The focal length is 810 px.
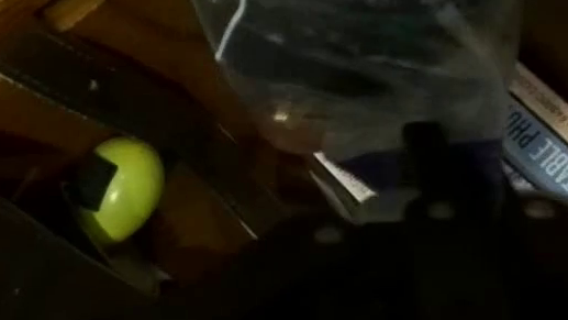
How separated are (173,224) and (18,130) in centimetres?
9.7

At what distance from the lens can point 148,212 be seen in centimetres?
37.1

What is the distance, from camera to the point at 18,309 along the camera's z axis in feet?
1.03

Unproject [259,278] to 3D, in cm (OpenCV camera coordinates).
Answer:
(-0.3, 1.6, 11.2)

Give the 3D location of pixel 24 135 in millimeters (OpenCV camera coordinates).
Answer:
(-108, -10, 338)

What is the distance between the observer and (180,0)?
1.083 feet

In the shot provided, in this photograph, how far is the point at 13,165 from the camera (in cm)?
34.7

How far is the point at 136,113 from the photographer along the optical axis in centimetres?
33.6

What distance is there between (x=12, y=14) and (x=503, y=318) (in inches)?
10.03

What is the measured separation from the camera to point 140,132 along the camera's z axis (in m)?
0.34

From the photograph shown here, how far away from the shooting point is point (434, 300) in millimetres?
100

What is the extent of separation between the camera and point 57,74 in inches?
12.35

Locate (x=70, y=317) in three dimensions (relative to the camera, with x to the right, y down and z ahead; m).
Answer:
(-0.088, 0.064, 0.341)

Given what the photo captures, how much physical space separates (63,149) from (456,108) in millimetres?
233

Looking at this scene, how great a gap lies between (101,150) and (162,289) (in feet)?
0.26

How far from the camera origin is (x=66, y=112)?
341 mm
